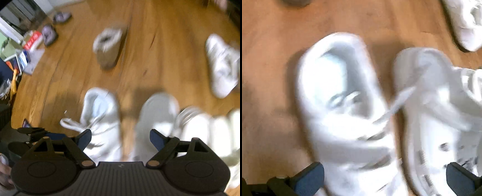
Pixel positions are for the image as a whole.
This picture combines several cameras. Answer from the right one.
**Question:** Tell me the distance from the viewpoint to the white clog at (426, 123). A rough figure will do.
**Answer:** about 28 centimetres

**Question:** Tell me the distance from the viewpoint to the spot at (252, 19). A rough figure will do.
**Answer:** about 26 centimetres

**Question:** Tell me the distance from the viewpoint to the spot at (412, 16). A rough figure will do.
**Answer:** about 41 centimetres

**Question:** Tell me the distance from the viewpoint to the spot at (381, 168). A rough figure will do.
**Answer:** about 23 centimetres

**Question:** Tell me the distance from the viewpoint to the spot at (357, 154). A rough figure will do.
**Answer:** about 23 centimetres

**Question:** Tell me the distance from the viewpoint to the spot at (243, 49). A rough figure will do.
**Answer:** about 24 centimetres

